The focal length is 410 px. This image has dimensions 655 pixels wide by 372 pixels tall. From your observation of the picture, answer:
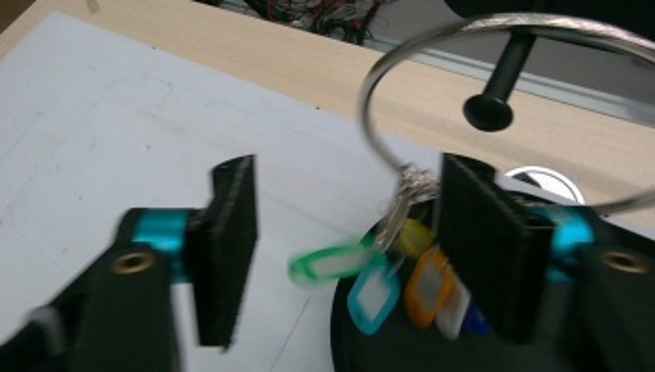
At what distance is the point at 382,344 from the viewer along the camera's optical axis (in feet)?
0.770

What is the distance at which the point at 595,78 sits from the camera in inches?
41.18

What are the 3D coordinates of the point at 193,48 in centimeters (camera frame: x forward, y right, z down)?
(40.2, -13.6, -13.9)

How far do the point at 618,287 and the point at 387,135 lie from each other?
0.236 metres

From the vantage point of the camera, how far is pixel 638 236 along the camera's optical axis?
0.677ft

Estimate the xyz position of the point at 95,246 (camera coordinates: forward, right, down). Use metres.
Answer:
(0.303, -0.177, 0.046)

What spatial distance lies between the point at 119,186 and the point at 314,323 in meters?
0.195

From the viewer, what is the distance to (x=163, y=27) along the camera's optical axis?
42.9 cm

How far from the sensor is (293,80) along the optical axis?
14.13 inches

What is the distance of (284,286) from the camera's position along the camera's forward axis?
26.3 cm

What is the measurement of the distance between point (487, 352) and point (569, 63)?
1.090 metres

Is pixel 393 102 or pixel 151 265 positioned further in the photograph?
pixel 393 102

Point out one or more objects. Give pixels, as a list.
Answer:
- large metal key ring [531,104]

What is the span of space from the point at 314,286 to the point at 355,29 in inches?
47.59

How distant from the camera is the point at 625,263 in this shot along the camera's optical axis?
0.235ft

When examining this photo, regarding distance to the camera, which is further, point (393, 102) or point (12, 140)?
point (12, 140)

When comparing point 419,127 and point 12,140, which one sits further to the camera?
point 12,140

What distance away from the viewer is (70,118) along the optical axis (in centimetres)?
37.3
